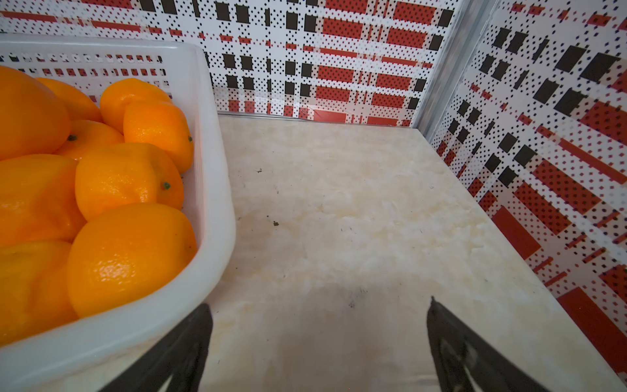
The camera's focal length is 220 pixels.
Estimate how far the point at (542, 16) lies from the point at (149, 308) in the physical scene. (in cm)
About 45.7cm

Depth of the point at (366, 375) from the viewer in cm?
About 15.9cm

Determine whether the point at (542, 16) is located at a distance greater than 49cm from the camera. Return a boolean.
False

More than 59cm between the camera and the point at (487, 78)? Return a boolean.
False

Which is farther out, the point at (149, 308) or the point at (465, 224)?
The point at (465, 224)

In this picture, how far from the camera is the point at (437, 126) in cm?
About 43.0cm

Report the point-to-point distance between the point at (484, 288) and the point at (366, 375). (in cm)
About 15.4cm

